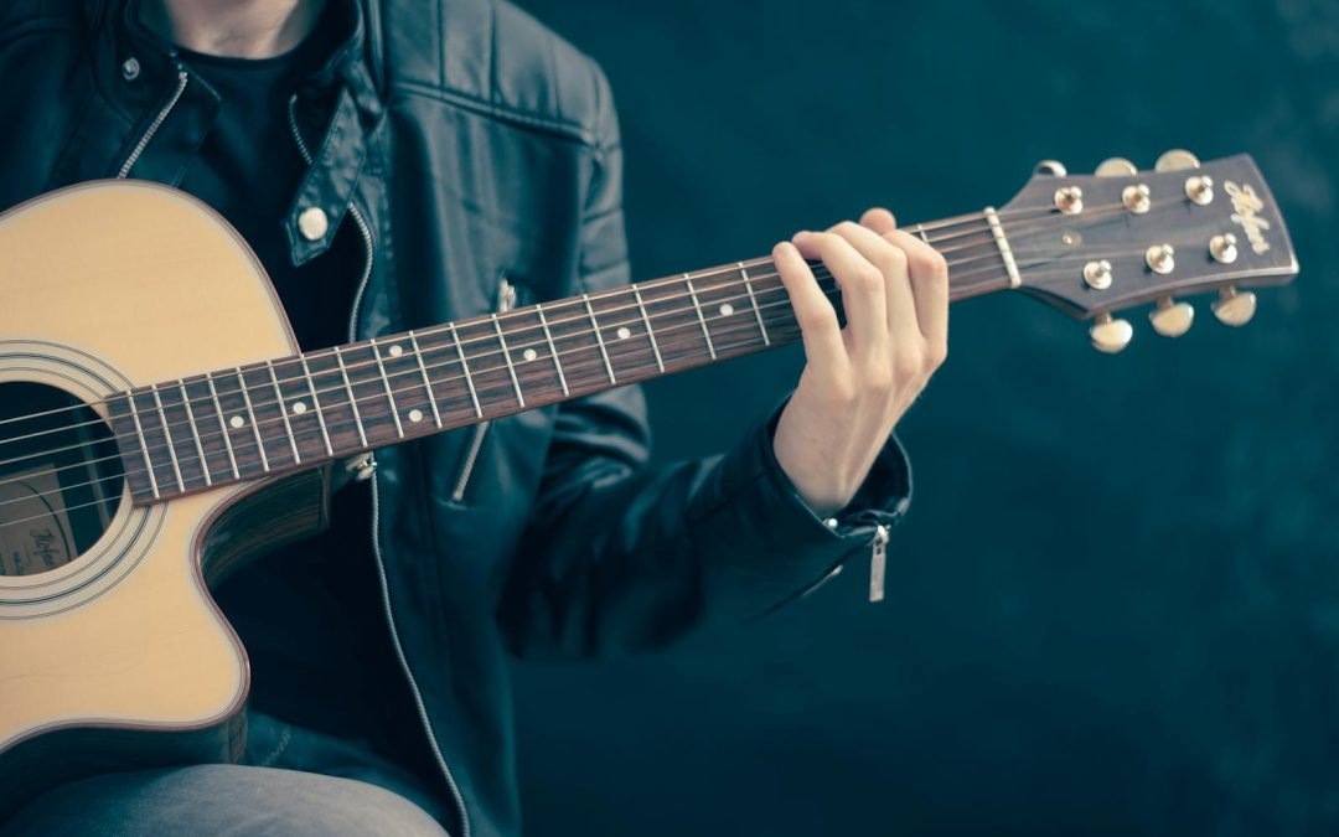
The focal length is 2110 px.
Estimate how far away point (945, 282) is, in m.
1.06
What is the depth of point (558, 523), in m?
1.22
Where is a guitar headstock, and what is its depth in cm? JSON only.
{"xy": [1149, 239], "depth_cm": 110.4}
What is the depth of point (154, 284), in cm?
103.3
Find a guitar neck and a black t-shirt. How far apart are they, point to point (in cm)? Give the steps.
Guitar neck: at (475, 366), depth ≈ 104.8 cm
Black t-shirt: at (336, 567), depth ≈ 116.8 cm
Offset in the image plane ≈ 14.0 cm
Depth offset = 116.8 - 104.8 = 12.0 cm
Distance = √(offset in the image plane² + depth offset²) = √(14.0² + 12.0²) = 18.4 cm
